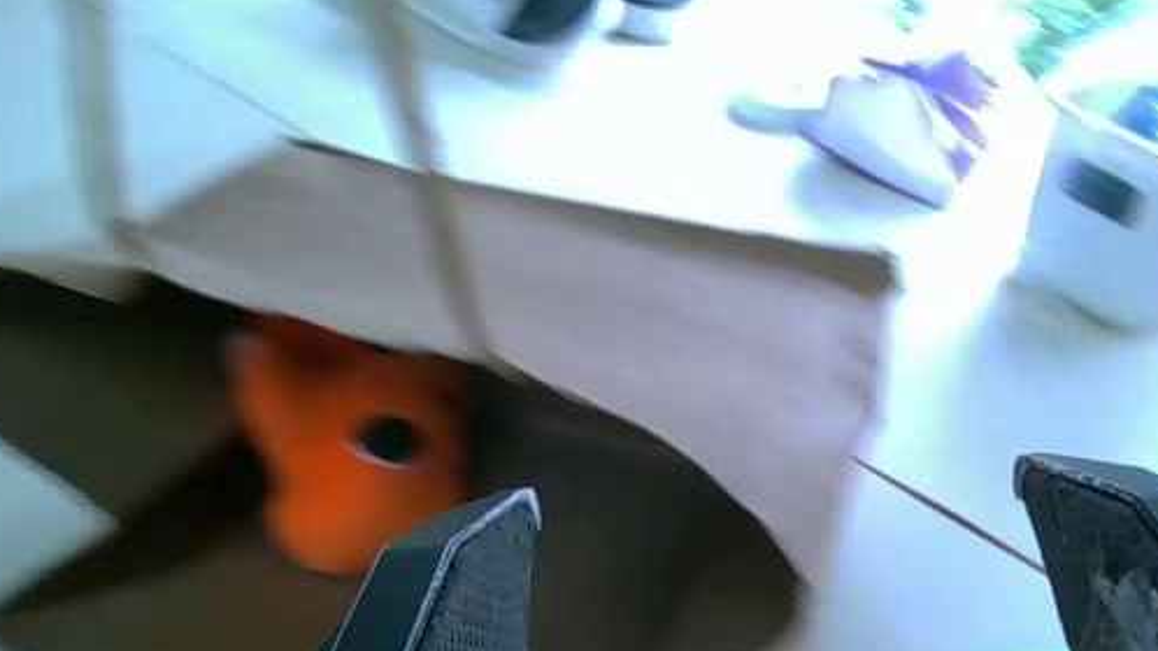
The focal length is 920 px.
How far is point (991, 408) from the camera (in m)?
0.392
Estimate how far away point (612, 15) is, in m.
0.635
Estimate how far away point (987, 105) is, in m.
0.586
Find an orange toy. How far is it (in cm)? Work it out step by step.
Pixel: (349, 424)
Edges: (256, 446), (461, 441)
Apparent size = sqrt((461 - 256)**2 + (446 - 441)**2) = 205 px
Physical size ~ 5.7 cm
Distance = focal length * physical size / apparent size = 920 * 5.7 / 205 = 25.6 cm
